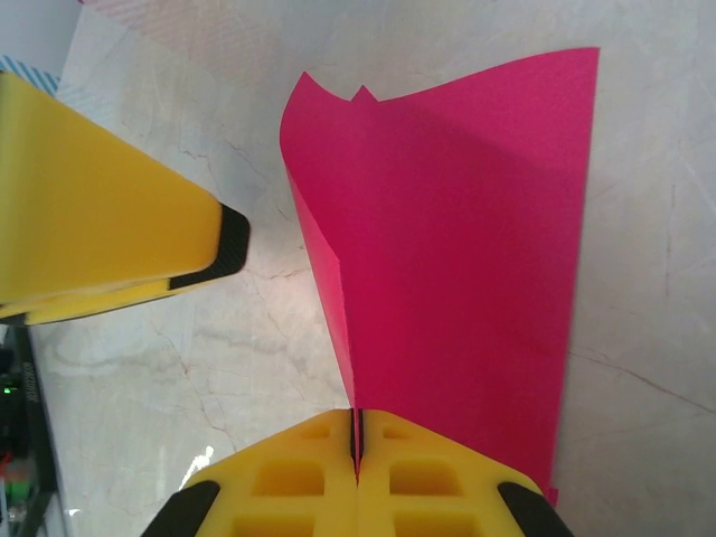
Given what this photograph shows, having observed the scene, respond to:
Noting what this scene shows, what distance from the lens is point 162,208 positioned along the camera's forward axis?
0.08 meters

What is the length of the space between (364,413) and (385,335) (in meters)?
0.04

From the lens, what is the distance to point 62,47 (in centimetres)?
49.1

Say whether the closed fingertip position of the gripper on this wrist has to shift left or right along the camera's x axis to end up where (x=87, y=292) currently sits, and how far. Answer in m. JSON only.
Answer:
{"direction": "left", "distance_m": 0.049}

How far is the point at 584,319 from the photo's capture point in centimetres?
9.3

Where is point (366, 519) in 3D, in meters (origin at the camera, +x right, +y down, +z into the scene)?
(0.002, 0.032, 0.055)

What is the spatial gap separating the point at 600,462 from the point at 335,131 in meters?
0.12

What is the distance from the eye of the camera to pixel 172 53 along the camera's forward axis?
26.6 cm

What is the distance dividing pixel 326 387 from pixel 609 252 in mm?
89

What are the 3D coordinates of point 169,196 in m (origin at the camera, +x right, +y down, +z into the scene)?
(-0.035, -0.014, 0.084)

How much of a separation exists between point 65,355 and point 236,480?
1.055ft

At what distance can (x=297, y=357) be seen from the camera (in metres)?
0.15

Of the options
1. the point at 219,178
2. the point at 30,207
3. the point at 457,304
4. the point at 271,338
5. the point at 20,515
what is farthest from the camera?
the point at 20,515

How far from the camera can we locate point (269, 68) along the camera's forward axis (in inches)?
7.50

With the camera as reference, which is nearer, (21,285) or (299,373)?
(21,285)

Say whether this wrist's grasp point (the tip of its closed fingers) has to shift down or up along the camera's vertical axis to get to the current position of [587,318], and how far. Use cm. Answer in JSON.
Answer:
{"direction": "up", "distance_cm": 2.5}

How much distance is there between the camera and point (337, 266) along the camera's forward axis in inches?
5.58

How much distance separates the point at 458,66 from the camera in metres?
0.12

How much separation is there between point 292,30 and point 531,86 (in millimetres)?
116

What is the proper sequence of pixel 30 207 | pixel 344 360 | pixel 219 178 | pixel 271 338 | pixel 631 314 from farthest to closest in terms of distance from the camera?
pixel 219 178 > pixel 271 338 > pixel 344 360 > pixel 631 314 > pixel 30 207

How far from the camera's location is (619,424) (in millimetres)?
86

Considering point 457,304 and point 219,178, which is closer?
point 457,304

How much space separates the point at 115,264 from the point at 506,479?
0.07 m

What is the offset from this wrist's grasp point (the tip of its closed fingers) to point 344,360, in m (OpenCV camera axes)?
(-0.004, -0.007, 0.043)

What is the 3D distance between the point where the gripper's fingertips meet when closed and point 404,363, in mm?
31

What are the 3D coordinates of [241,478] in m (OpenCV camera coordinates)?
(-0.017, 0.031, 0.065)
